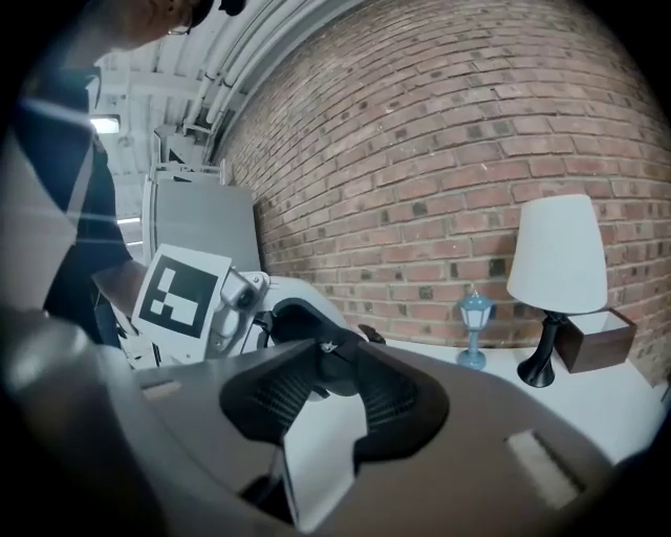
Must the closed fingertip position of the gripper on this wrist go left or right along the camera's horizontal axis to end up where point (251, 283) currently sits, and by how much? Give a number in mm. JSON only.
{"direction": "left", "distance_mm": 72}

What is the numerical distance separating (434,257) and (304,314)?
0.382 m

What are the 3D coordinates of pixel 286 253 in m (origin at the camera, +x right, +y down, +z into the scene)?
(-0.268, -0.051, 0.782)

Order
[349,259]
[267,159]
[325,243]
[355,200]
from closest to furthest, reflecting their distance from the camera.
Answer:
1. [355,200]
2. [349,259]
3. [325,243]
4. [267,159]

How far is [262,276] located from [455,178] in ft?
1.563

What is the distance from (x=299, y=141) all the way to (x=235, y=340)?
0.820 m

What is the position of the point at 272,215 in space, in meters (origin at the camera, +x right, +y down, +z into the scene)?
(-0.375, -0.266, 0.824)

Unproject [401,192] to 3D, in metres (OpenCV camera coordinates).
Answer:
(0.178, -0.205, 0.420)

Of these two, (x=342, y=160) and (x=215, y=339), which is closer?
(x=215, y=339)

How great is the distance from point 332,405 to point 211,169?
1703 millimetres

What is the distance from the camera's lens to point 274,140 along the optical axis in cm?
73.7

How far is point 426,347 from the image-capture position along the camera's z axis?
41.6 cm

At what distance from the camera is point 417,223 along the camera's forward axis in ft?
1.340

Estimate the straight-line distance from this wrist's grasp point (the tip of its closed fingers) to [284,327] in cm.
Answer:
8.1

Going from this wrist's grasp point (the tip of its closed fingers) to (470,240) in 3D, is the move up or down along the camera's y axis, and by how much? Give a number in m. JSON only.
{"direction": "up", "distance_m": 0.110}

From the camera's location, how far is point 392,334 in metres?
0.500

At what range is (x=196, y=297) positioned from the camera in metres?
0.100

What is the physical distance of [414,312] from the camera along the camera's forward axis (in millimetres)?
448

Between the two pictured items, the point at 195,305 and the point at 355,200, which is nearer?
the point at 195,305

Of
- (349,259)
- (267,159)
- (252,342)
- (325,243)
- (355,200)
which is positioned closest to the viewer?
(252,342)

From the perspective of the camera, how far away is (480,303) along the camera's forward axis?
266 mm

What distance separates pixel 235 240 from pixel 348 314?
0.668 metres

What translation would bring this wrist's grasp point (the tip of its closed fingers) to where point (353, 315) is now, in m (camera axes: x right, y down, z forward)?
(0.062, 0.146, 0.482)

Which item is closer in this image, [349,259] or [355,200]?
[355,200]

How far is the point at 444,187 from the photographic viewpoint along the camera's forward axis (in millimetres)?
349

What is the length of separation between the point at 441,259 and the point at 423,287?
0.318ft

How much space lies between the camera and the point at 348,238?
55.2 cm
